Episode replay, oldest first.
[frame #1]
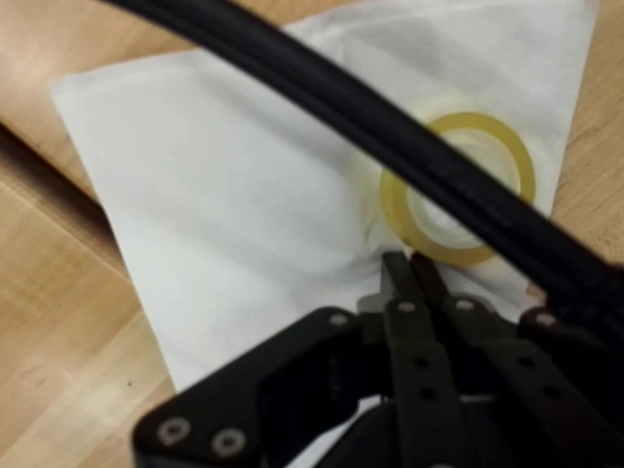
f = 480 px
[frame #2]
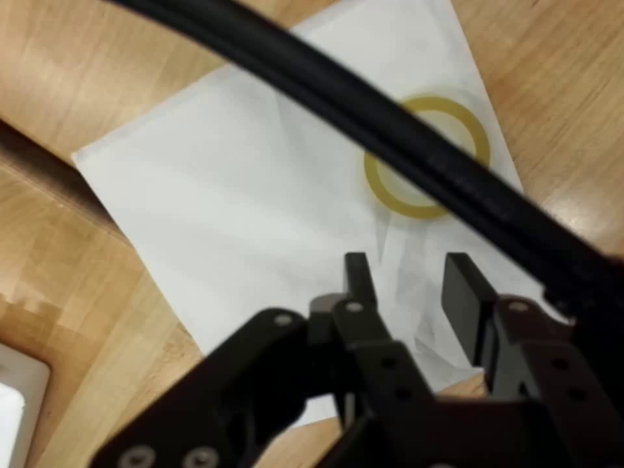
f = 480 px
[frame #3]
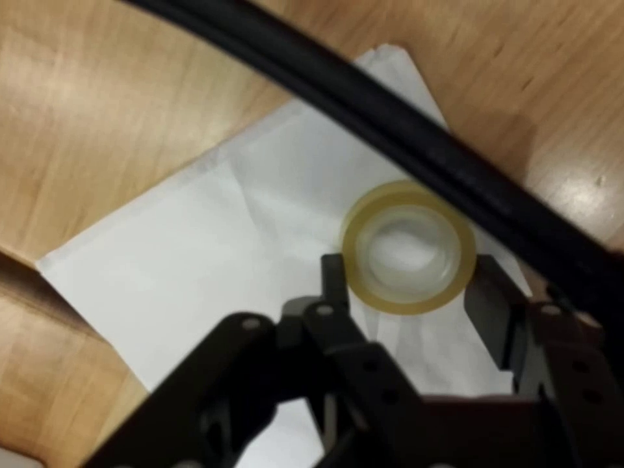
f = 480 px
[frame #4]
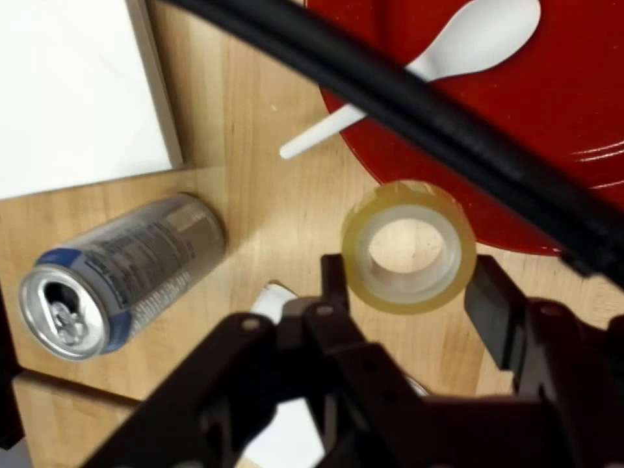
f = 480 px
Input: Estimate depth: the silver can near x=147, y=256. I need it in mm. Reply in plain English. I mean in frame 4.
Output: The z-distance from the camera to the silver can near x=147, y=256 is 275 mm.
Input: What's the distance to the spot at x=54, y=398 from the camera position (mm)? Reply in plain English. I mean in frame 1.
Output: The scene depth at the spot at x=54, y=398 is 200 mm.
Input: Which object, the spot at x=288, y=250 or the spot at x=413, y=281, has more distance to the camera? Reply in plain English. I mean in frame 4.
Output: Depth comparison of the spot at x=288, y=250 and the spot at x=413, y=281: the farther is the spot at x=288, y=250.
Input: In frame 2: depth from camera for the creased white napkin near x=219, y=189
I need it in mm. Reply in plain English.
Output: The creased white napkin near x=219, y=189 appears at a camera distance of 209 mm.
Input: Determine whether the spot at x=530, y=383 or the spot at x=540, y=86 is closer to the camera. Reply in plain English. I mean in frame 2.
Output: In the depth comparison of the spot at x=530, y=383 and the spot at x=540, y=86, the closer one is the spot at x=530, y=383.
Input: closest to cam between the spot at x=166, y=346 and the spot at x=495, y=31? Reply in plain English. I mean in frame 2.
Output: Comparing the spot at x=166, y=346 with the spot at x=495, y=31, the nearer to the camera is the spot at x=495, y=31.
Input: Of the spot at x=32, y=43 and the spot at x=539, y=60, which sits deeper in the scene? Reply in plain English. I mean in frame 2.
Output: In terms of distance to the camera, between the spot at x=32, y=43 and the spot at x=539, y=60 the larger belongs to the spot at x=32, y=43.
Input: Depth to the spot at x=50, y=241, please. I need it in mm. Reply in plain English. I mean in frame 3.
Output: The spot at x=50, y=241 has a depth from the camera of 196 mm.
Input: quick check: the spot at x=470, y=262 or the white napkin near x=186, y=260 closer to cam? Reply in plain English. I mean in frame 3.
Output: Comparing how far the spot at x=470, y=262 and the white napkin near x=186, y=260 are from the camera, the nearer is the spot at x=470, y=262.
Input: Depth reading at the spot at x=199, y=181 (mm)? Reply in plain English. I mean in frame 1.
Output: The camera is separated from the spot at x=199, y=181 by 164 mm.
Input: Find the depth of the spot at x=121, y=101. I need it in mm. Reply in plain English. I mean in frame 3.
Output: The spot at x=121, y=101 lies at roughly 170 mm from the camera.
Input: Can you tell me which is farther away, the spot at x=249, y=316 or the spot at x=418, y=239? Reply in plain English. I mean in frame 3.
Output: Comparing the spot at x=249, y=316 with the spot at x=418, y=239, the object at greater depth is the spot at x=418, y=239.
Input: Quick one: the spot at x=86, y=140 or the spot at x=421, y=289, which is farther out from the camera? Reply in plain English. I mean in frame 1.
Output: Between the spot at x=86, y=140 and the spot at x=421, y=289, the one that lies farther from the camera is the spot at x=86, y=140.
